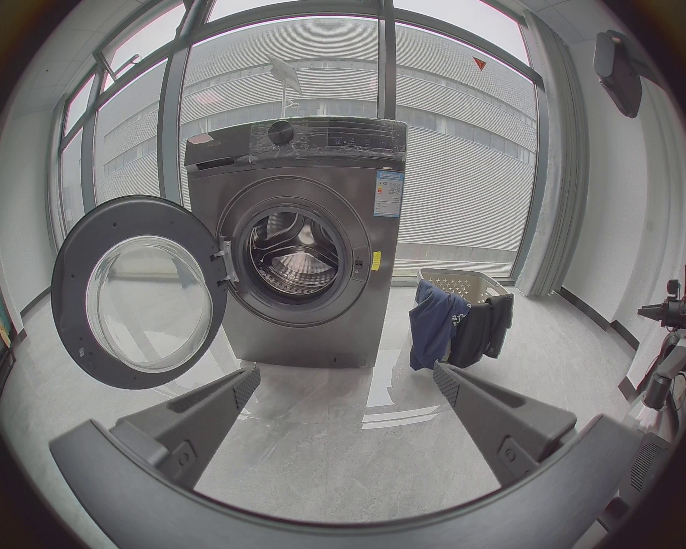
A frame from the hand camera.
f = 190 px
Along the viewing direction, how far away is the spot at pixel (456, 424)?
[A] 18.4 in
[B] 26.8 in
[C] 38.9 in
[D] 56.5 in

A

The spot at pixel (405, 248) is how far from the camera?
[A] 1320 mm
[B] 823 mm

A

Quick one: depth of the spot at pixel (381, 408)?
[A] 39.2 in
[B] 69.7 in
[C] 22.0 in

C

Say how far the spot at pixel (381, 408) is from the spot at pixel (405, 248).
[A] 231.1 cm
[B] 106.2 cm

B

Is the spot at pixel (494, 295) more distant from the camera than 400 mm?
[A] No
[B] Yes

B

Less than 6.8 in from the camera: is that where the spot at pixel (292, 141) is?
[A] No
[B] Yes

A

